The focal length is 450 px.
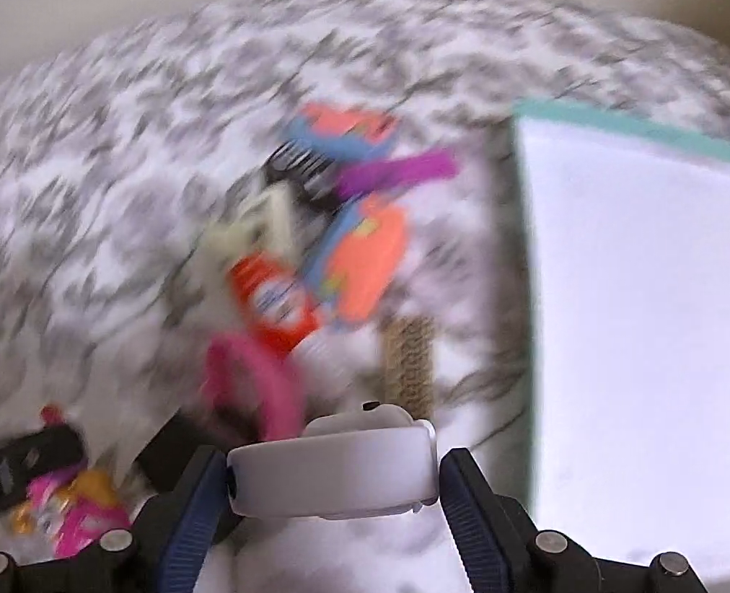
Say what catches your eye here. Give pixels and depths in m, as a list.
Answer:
- white rounded case [321, 482]: 0.100 m
- teal-rimmed white tray [645, 129]: 0.250 m

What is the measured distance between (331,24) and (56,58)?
0.498 meters

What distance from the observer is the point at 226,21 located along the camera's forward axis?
439mm

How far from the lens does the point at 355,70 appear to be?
1.123 feet

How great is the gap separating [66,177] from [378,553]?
0.395 meters

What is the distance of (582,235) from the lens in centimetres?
23.7

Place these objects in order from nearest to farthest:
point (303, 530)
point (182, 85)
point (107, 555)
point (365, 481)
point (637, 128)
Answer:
point (107, 555)
point (365, 481)
point (303, 530)
point (637, 128)
point (182, 85)

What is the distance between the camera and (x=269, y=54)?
37.4 centimetres

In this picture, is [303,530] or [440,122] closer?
[303,530]

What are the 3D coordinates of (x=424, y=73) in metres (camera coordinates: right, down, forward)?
(0.051, -0.183, 0.330)

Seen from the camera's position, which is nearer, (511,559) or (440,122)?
(511,559)

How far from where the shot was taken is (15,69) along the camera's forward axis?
563 millimetres

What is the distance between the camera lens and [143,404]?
21.7 centimetres

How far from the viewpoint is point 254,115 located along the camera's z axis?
0.326 metres

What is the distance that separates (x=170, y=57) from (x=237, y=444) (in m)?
0.442

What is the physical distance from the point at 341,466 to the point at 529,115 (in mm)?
259

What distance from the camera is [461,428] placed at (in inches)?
7.72

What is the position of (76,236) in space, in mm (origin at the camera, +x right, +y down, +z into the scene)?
(-222, -52, 291)
